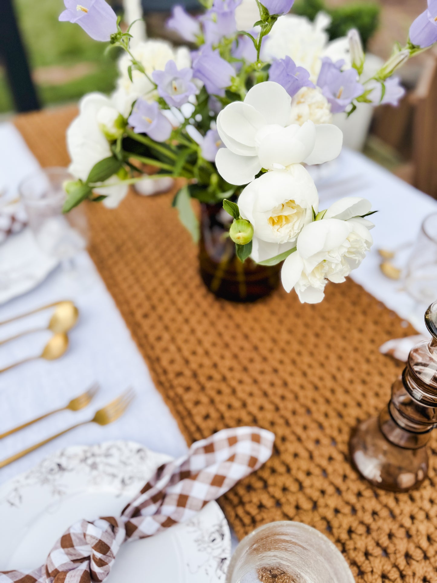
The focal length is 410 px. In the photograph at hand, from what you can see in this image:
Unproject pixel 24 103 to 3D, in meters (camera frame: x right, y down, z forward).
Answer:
(-0.92, -0.88, 1.92)

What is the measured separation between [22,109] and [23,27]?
1.19 m

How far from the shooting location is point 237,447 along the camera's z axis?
459 millimetres

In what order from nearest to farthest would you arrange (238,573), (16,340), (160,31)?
(238,573) < (16,340) < (160,31)

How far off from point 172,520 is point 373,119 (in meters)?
2.20

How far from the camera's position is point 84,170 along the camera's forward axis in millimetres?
455

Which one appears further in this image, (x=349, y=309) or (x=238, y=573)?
(x=349, y=309)

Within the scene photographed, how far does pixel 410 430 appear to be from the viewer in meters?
0.42

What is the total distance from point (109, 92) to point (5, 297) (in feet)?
7.16

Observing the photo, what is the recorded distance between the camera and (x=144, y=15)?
2.29 m

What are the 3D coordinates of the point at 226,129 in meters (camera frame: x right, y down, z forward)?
(0.01, -0.13, 0.32)

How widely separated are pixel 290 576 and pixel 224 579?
0.20 feet

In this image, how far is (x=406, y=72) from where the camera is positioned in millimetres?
2066

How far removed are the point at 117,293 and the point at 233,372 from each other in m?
0.24

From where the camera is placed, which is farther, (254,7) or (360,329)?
(360,329)

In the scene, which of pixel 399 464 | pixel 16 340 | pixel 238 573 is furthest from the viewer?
pixel 16 340

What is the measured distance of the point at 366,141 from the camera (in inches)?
84.7

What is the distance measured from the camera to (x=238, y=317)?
0.64 metres

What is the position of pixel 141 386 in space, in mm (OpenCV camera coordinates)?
(-108, 133, 572)

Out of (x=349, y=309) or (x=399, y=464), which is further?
(x=349, y=309)

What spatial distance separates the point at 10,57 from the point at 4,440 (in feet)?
5.96

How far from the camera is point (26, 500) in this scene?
0.44 m

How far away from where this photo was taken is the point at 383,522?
1.44 ft
